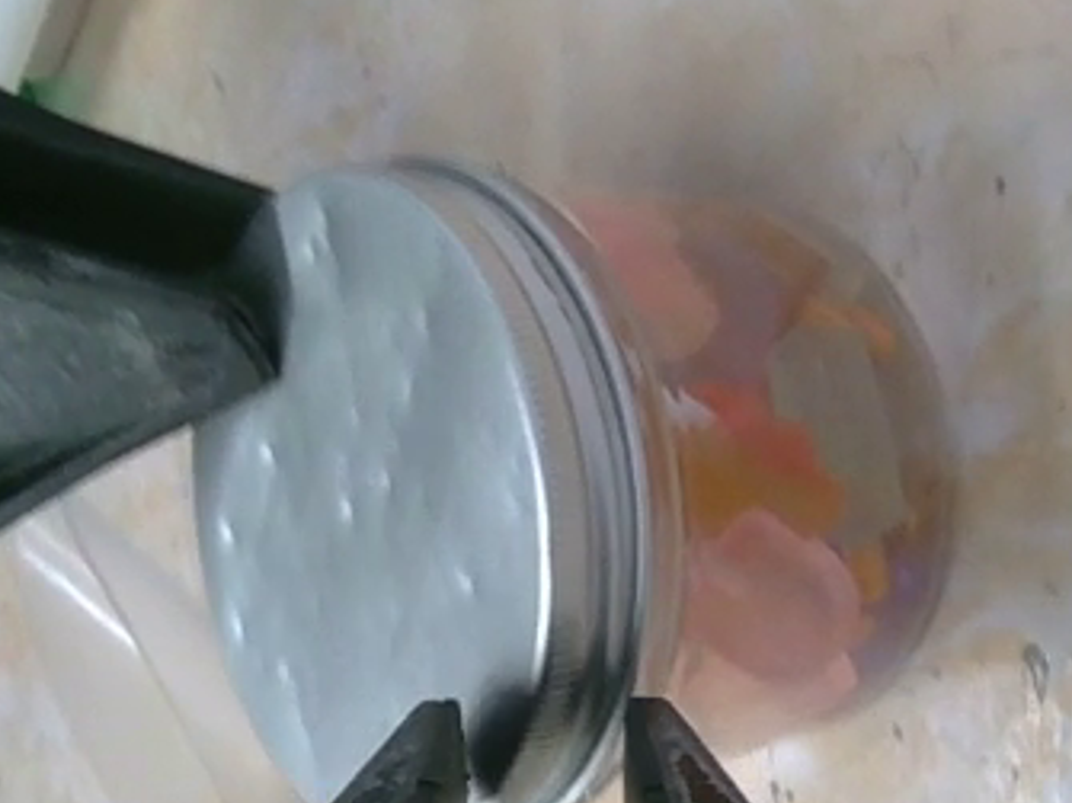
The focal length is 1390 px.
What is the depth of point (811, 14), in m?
0.186
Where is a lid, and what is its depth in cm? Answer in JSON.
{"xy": [417, 484], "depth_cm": 15.2}
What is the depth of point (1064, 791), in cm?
17.1
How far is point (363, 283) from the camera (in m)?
0.157
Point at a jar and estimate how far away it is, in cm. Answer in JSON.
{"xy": [577, 478], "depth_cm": 13.8}
